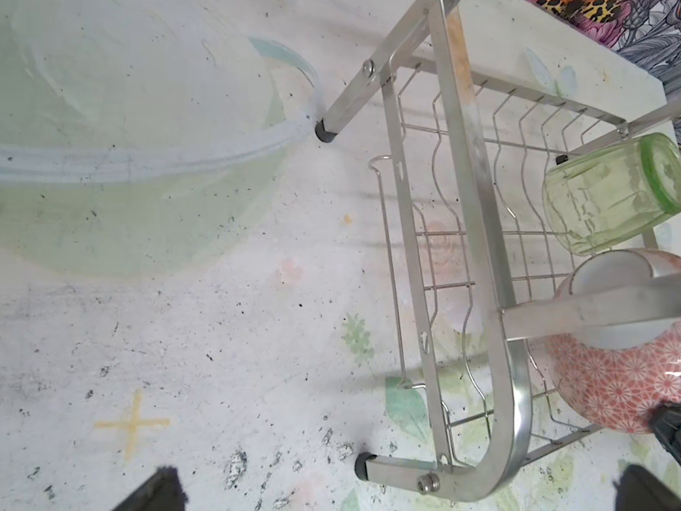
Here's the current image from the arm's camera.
the spot at pixel x=84, y=261 distance from viewpoint - 10.1 inches.
the spot at pixel x=327, y=173 observed depth - 13.3 inches.
the spot at pixel x=55, y=434 depth (from camera) - 9.3 inches.
